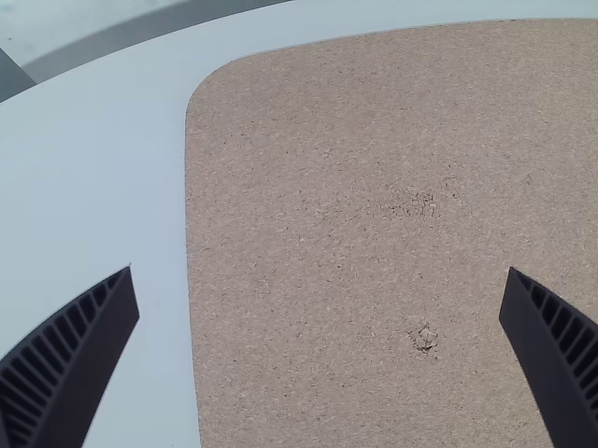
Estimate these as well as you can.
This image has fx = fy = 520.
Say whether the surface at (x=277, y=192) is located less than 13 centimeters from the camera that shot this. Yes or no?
No.
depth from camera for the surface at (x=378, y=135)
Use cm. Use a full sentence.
The surface at (x=378, y=135) sits 28.1 centimeters from the camera.
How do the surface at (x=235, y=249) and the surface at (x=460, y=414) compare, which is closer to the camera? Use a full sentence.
Comparing the surface at (x=235, y=249) with the surface at (x=460, y=414), the nearer to the camera is the surface at (x=460, y=414).
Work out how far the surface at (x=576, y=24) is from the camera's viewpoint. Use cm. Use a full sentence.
The estimated depth of the surface at (x=576, y=24) from the camera is 28.5 centimeters.
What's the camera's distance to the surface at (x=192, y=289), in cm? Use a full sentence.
From where the picture was taken, the surface at (x=192, y=289) is about 27.3 centimeters away.
